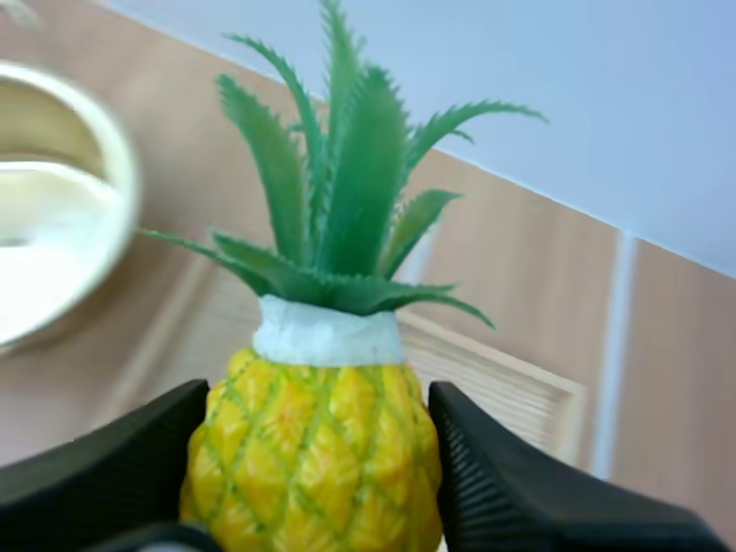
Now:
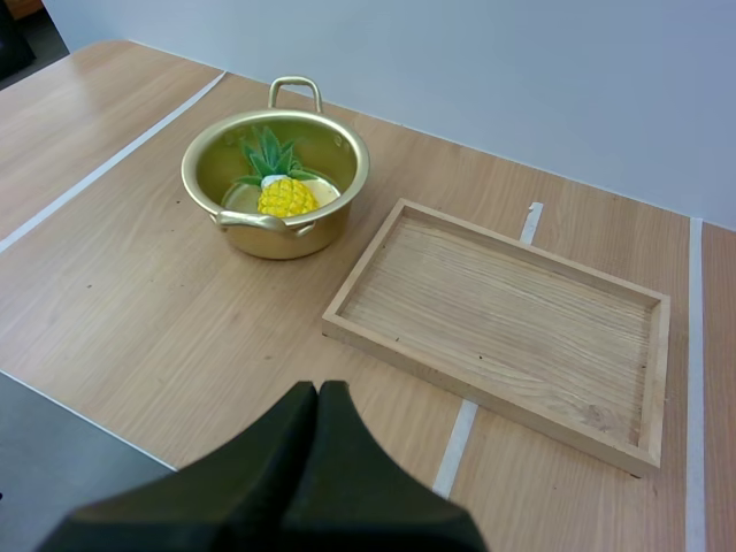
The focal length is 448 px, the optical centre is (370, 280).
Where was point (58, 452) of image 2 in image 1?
out of view
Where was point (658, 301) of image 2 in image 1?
[568, 394]
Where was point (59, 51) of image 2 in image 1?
out of view
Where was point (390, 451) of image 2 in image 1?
out of view
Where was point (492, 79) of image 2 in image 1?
[366, 16]
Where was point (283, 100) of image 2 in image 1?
out of view
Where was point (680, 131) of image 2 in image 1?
[631, 133]
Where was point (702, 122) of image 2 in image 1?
[663, 127]
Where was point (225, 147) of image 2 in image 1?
out of view
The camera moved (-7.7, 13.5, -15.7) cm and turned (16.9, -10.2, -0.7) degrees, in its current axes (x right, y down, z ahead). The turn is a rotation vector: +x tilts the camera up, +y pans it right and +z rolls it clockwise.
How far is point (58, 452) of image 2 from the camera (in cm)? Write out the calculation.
Match in image 1: out of view, so can't triangulate
Depth ≈ 31.1 cm
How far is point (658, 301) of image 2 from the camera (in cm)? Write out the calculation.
Match in image 1: (568, 394)
Lens distortion: small
Corrected for the turn = (568, 394) rotated by (-16.9, 10.2, 0.7) degrees = (709, 579)
Shift in y = 579 − 301 = 278 px
Pixels from centre = 579 − 280 = 299 px
Depth = (focal length × move down − pixels from centre × move ahead) ÷ shift = (448 × 13.5 − 299 × (-15.7)) ÷ 278 = (6048 − (-4694.3)) ÷ 278 = 10742.3 ÷ 278 = 38.6 cm
